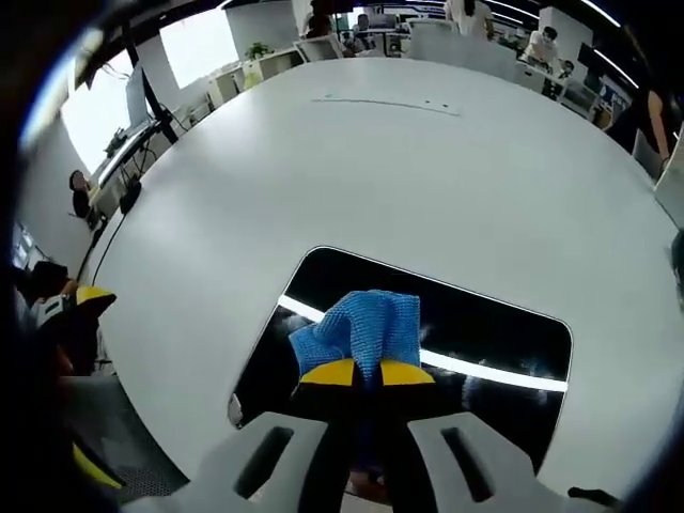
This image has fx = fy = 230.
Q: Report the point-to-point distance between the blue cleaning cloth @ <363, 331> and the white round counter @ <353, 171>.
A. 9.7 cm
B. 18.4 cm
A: B. 18.4 cm
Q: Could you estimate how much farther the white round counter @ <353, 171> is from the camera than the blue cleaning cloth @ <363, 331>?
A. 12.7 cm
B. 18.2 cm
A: A. 12.7 cm
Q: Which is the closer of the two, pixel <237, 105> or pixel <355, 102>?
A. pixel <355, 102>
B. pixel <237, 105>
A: A. pixel <355, 102>
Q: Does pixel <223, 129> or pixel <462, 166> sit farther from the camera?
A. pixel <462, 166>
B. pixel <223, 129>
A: B. pixel <223, 129>
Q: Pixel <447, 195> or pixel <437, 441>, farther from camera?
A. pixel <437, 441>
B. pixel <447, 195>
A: B. pixel <447, 195>
